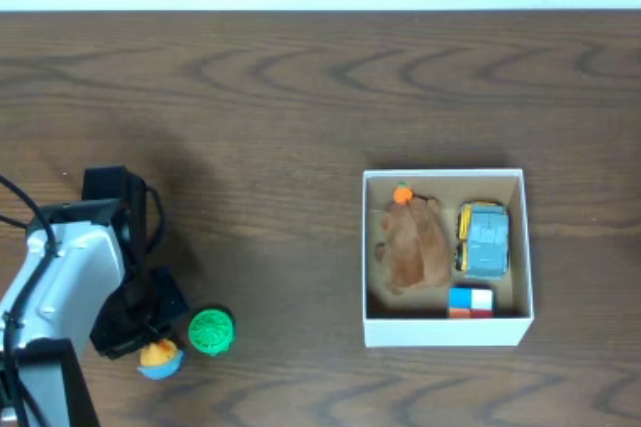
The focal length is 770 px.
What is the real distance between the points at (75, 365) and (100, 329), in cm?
34.0
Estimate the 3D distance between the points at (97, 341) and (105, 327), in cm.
1.6
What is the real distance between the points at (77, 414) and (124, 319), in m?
0.311
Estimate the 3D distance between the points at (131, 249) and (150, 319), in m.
0.148
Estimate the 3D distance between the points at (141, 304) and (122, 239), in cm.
11.5
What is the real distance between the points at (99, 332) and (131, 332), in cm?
3.2
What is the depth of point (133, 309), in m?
0.759
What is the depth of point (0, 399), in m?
0.484
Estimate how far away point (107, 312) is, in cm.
75.4
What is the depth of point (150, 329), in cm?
79.9
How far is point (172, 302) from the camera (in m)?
0.812
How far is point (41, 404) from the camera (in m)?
0.450
